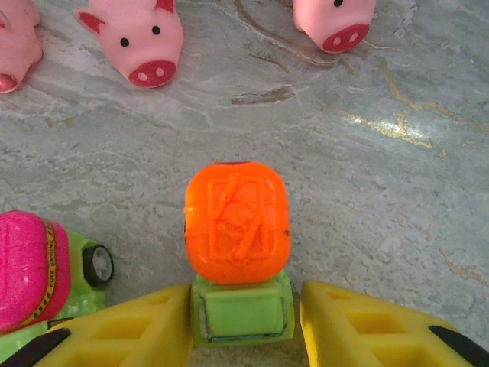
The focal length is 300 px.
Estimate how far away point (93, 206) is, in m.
0.108
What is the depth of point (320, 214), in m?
0.102
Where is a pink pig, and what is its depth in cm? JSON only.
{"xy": [337, 24], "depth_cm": 10.4}
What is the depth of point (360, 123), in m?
0.110
